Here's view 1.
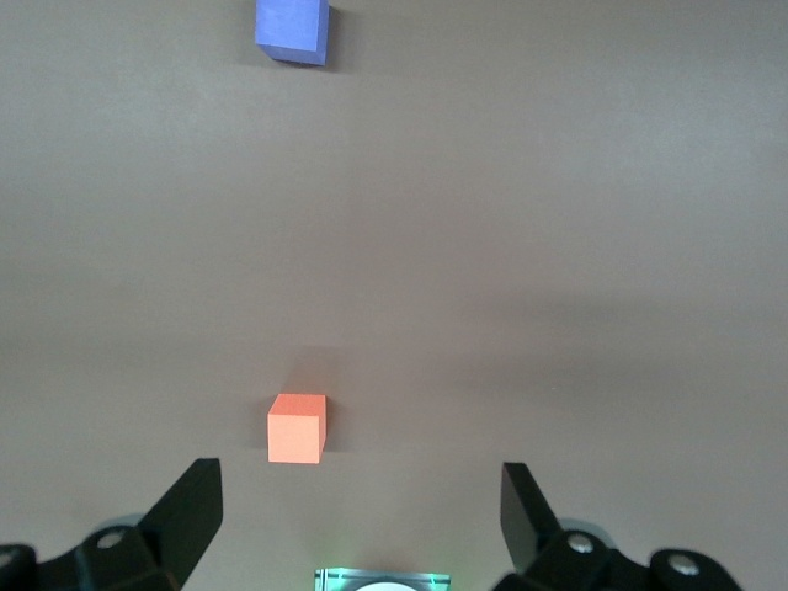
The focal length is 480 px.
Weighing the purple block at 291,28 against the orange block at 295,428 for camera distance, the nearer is the purple block.
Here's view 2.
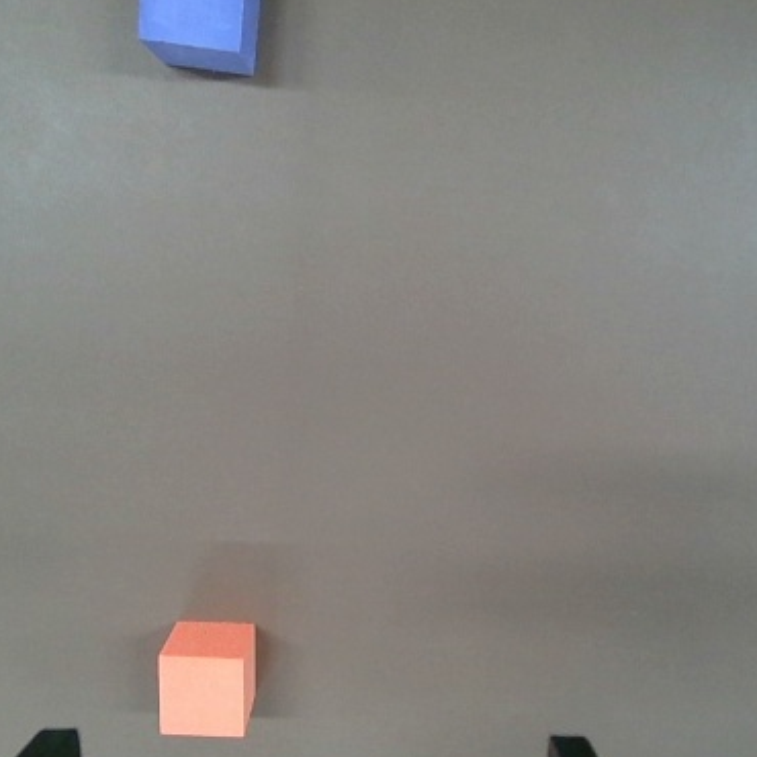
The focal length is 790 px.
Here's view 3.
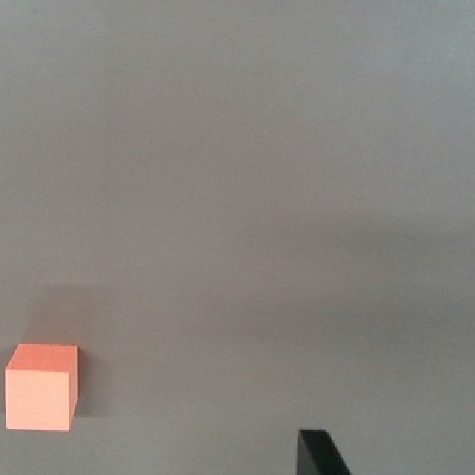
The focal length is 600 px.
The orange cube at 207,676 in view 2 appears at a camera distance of 56.4 centimetres.
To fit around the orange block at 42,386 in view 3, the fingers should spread 6.8 centimetres.
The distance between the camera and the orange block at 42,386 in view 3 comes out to 56.5 centimetres.
